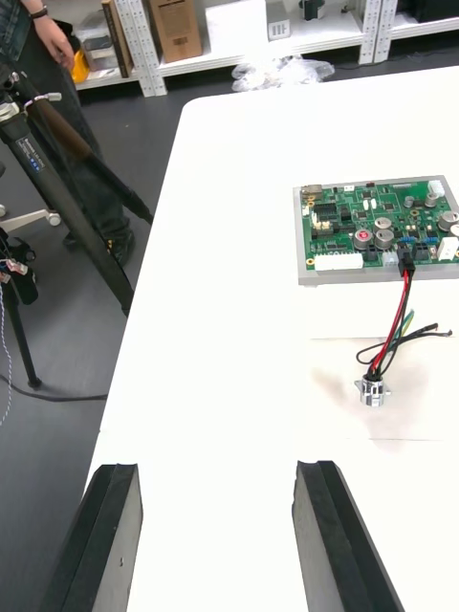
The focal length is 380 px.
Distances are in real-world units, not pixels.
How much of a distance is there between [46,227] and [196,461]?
76.86 inches

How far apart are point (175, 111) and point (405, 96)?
179.4 centimetres

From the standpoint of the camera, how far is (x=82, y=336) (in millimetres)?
1576

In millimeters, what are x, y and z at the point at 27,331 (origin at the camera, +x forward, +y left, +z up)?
(1641, 875, -118)

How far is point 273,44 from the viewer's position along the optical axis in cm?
235.4

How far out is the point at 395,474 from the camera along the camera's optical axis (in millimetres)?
427

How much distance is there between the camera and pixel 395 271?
1.348 feet

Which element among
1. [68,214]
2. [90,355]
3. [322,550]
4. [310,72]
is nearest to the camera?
[322,550]

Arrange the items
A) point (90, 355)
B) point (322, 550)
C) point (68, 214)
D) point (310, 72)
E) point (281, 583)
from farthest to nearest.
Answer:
point (310, 72) > point (90, 355) > point (68, 214) > point (281, 583) > point (322, 550)

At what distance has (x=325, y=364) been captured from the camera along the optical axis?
1.702 ft

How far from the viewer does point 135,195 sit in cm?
110.0

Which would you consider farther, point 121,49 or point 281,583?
point 121,49

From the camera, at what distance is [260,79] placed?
2.277 meters

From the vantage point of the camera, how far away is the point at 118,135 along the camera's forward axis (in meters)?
2.278

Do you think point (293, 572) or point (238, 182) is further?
point (238, 182)

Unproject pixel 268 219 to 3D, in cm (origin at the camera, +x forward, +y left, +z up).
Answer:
(70.0, -7.8, 15.9)

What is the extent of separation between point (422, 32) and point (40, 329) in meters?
2.661

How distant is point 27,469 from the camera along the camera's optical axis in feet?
4.183

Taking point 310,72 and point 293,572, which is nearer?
point 293,572

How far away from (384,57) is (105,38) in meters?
1.752

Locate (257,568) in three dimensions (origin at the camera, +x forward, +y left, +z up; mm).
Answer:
(393, -33, -280)

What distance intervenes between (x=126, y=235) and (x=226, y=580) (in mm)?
1513
